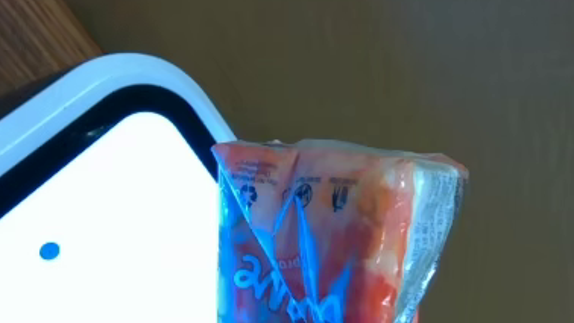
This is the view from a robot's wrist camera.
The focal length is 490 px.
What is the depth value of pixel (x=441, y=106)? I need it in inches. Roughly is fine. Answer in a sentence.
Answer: From where the picture was taken, pixel (x=441, y=106) is about 7 in away.
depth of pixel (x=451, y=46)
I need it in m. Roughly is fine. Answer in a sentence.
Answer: Along the camera's viewing axis, pixel (x=451, y=46) is 0.17 m out.
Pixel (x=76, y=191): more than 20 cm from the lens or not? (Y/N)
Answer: N.
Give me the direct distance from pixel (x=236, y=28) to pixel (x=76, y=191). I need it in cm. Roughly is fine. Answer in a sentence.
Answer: From pixel (x=236, y=28) to pixel (x=76, y=191) it is 11 cm.
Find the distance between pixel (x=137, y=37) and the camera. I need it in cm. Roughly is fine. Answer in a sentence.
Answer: The estimated depth of pixel (x=137, y=37) from the camera is 22 cm.
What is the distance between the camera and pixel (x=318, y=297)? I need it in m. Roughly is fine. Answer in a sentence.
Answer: The z-distance from the camera to pixel (x=318, y=297) is 0.09 m.
